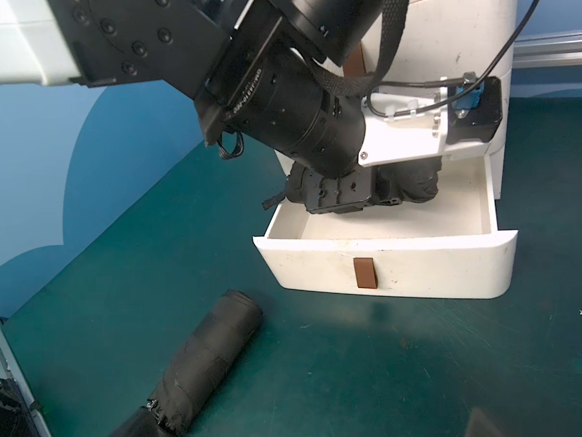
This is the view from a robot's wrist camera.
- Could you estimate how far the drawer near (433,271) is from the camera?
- 327mm
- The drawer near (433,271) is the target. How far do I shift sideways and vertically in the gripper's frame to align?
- right: 126mm, down: 75mm
